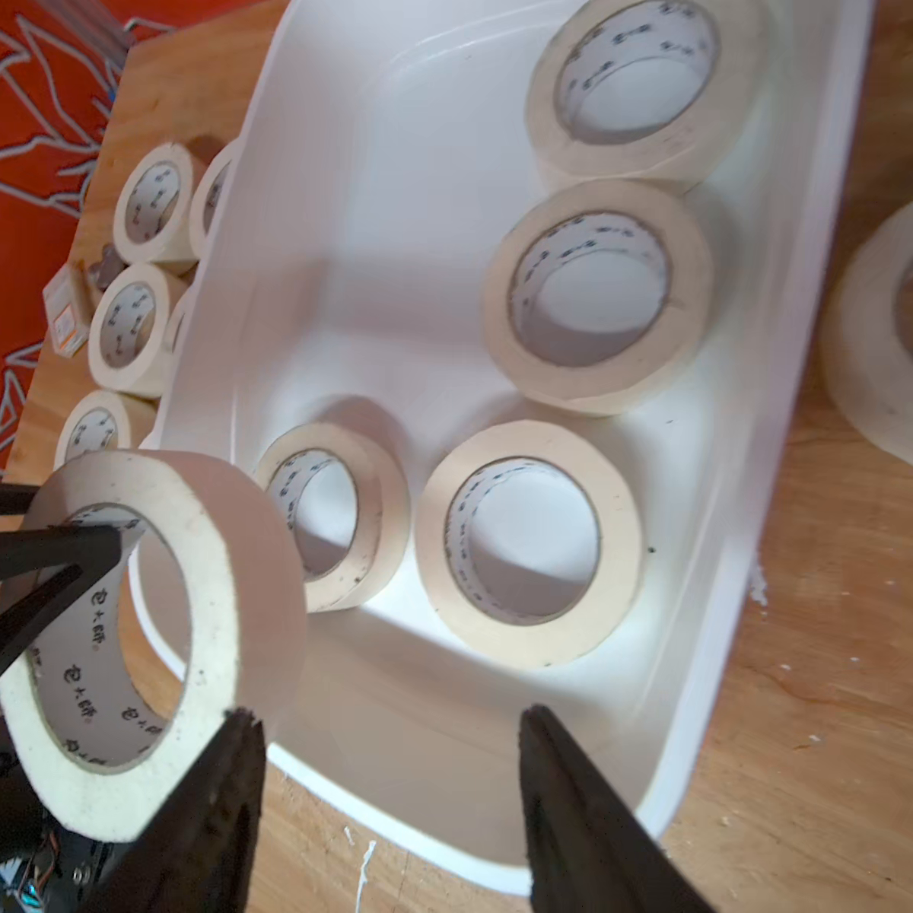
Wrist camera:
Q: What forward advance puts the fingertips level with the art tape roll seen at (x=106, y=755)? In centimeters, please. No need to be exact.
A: Approximately 5 cm.
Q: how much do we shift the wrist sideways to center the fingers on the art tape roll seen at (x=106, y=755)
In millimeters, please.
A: Left 96 mm.
